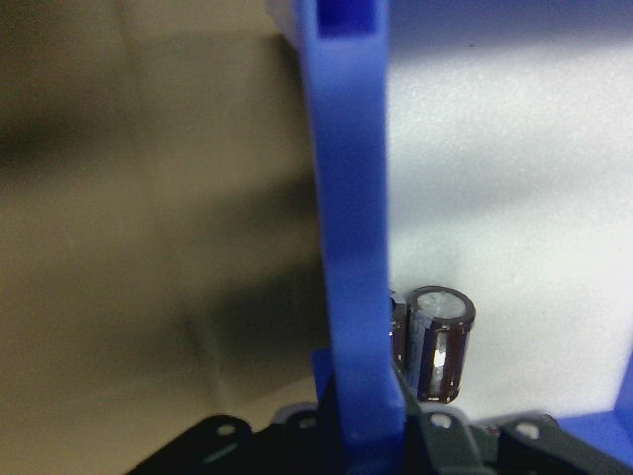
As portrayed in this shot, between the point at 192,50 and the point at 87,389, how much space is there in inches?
8.22

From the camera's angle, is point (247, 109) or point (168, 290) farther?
point (168, 290)

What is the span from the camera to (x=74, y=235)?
24.7 cm

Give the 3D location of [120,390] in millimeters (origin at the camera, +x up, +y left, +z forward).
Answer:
(-95, 126, 286)

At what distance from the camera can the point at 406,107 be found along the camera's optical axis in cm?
24.0

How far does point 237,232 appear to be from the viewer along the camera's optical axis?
0.271 metres

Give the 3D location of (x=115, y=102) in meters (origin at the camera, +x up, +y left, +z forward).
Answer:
(0.068, 0.104, 0.231)

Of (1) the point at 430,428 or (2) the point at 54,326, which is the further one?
(2) the point at 54,326

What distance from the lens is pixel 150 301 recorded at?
271 millimetres

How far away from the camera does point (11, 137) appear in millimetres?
223

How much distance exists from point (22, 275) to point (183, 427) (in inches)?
5.56

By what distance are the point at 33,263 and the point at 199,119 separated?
0.390 ft

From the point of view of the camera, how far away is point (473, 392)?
1.135 feet

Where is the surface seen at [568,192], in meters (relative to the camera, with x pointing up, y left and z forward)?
(0.028, -0.151, 0.279)

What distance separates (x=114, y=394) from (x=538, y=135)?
11.71 inches

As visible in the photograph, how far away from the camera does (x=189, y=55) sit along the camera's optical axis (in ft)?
0.761

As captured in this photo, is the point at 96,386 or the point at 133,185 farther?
the point at 96,386

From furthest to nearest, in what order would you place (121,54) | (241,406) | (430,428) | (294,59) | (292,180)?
1. (241,406)
2. (292,180)
3. (294,59)
4. (121,54)
5. (430,428)

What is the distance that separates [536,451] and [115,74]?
0.766 ft

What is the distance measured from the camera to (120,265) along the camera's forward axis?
26.0cm

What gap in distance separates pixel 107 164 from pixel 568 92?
250 mm

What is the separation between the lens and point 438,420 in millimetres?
113

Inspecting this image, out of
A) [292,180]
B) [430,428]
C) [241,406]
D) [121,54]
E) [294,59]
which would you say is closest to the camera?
[430,428]
